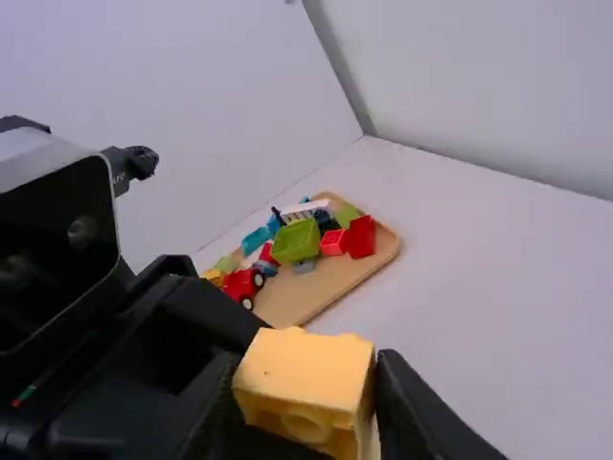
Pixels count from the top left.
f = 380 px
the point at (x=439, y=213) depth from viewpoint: 19.8 in
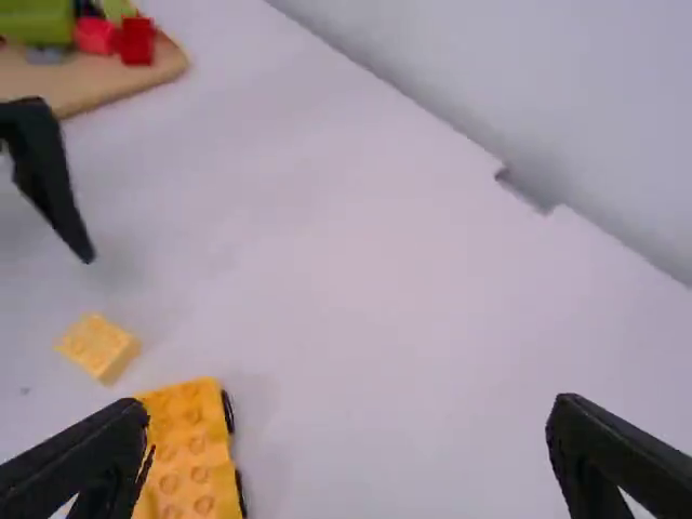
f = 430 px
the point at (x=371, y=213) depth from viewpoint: 15.2 in
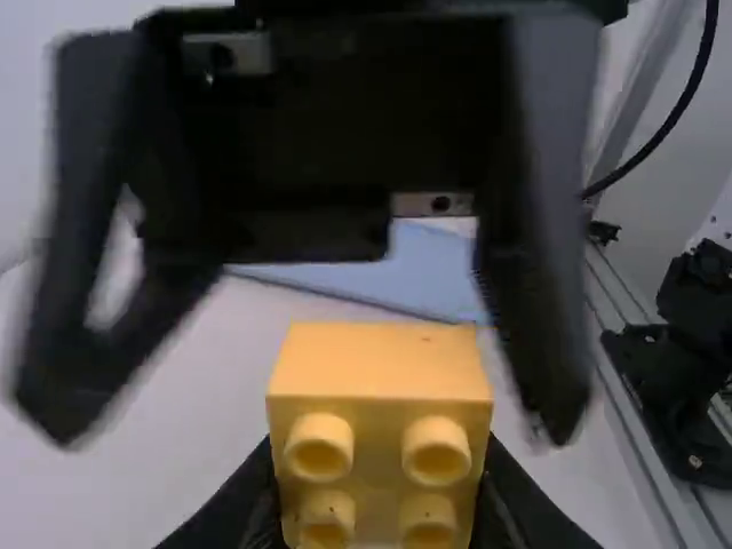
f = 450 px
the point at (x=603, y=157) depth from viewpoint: 32.9 in
